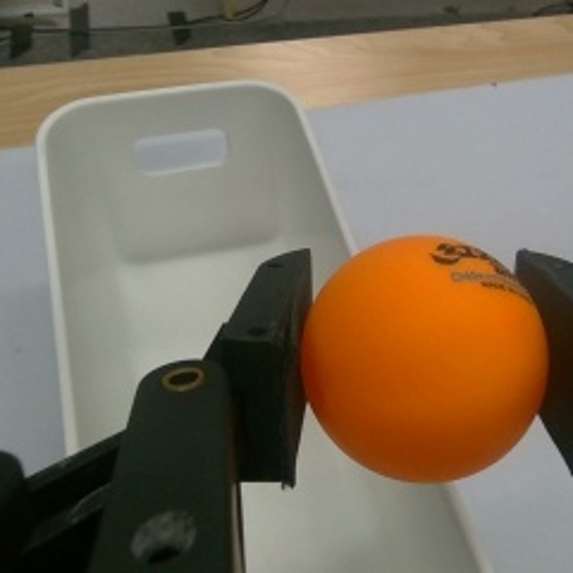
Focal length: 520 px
| the orange ping-pong ball located at (426, 340) width across (cm) | 4.1 |
